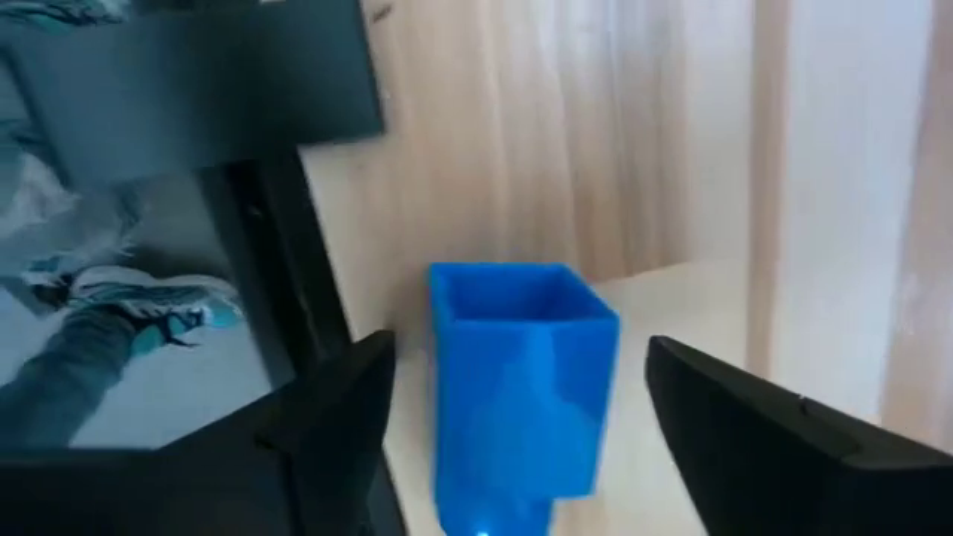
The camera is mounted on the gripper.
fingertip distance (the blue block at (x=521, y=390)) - 3cm
